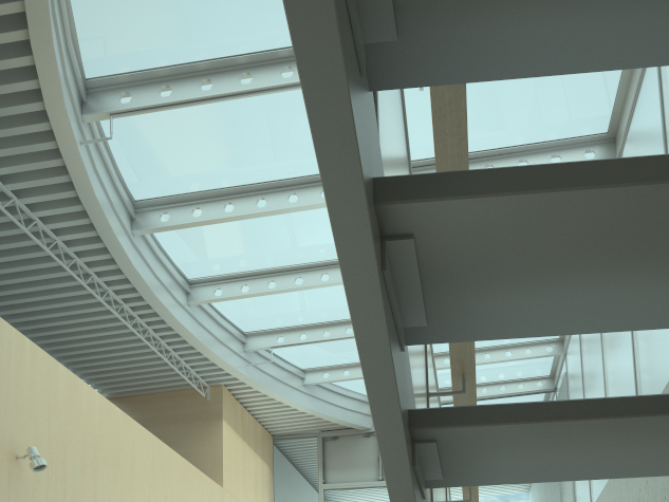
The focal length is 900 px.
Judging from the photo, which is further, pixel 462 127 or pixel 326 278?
pixel 326 278

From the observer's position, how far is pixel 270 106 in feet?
25.9

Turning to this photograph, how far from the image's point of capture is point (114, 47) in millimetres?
7170

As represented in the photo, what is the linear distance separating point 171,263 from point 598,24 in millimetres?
9179

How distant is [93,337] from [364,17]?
391 inches

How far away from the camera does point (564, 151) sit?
28.5 ft

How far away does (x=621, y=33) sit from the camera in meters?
1.21

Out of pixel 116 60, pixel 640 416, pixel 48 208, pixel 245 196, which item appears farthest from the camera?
pixel 245 196

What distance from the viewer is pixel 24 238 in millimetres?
8465

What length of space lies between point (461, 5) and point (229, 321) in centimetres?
1067

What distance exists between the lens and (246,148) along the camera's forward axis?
8.38m

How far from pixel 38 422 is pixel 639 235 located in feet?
21.3

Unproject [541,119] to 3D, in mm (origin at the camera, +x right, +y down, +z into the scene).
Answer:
(1773, -1068, 8324)

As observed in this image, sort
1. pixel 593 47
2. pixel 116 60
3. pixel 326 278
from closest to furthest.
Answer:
pixel 593 47 < pixel 116 60 < pixel 326 278

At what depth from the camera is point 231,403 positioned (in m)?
12.7

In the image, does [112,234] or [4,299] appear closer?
[112,234]

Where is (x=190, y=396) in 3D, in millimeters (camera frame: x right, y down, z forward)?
(-1958, 1904, 12358)

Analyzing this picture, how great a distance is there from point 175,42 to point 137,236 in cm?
249

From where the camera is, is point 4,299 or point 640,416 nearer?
point 640,416

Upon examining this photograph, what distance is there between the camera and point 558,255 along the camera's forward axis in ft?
4.45

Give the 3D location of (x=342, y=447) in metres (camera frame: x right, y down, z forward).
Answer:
(0.10, 3.12, 14.80)

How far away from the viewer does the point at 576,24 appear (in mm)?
1195

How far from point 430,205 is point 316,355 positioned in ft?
39.1
